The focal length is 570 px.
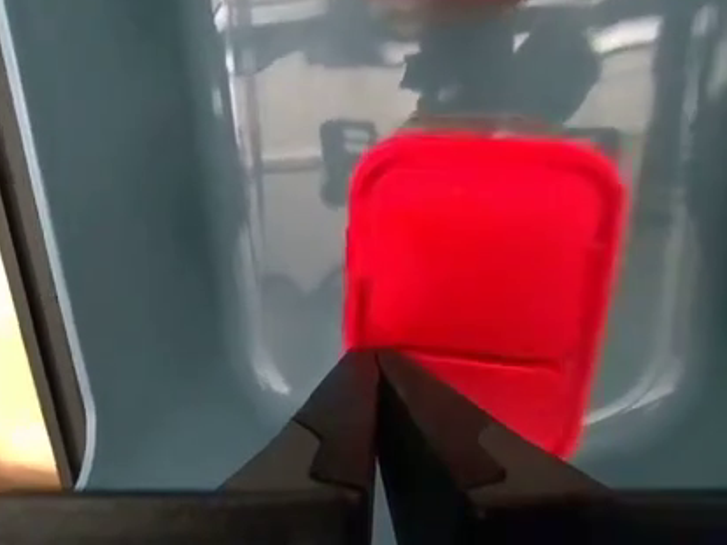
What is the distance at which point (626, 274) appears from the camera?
0.616 feet

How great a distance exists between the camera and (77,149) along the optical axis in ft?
0.43

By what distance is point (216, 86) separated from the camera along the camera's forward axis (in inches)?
7.27

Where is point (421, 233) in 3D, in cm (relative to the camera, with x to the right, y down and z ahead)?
(1.0, -0.7, 10.4)

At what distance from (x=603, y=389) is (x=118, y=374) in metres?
0.16

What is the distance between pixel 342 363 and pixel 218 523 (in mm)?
63

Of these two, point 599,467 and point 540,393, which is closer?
point 540,393

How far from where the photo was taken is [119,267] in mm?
147

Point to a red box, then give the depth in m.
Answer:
[486,258], 0.104 m

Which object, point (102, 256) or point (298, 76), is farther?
point (298, 76)

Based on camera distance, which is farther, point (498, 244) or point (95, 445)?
point (95, 445)

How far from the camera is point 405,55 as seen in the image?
0.575ft

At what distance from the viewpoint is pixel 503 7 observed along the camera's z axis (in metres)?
0.17

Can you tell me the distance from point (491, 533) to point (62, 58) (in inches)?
5.21

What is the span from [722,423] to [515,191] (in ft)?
0.50

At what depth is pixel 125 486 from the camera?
0.15m

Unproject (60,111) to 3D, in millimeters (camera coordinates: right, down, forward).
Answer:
(-70, -37, 126)

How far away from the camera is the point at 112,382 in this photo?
0.14 m
